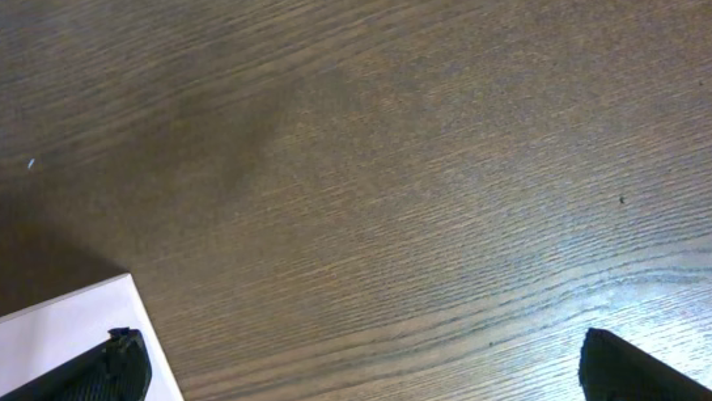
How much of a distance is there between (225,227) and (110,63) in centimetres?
10.9

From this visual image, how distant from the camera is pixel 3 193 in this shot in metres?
0.234

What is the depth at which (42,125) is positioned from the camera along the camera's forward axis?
23.2 centimetres

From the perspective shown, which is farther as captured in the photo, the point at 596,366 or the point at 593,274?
the point at 593,274

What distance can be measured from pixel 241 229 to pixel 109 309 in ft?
0.272

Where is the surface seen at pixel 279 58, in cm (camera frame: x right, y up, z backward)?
(-4.1, 7.5, -22.5)

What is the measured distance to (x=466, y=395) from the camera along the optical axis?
0.228 m

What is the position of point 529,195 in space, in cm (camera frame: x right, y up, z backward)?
(9.1, 0.2, -22.2)

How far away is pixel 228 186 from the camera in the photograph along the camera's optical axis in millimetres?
229

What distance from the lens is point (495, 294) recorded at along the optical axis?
22.5 centimetres

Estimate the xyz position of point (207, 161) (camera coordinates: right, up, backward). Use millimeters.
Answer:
(-80, 21, -229)

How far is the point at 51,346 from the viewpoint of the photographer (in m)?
0.230

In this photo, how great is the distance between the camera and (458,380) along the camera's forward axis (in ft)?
0.746

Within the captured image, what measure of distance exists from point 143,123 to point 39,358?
14.1cm

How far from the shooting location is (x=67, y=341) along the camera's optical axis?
0.230 metres

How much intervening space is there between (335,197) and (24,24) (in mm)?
197

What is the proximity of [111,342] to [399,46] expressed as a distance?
19.0 centimetres

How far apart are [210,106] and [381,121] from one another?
0.303 feet

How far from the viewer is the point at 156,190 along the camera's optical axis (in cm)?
23.0

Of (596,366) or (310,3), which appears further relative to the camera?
(310,3)

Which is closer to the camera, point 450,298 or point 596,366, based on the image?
point 596,366
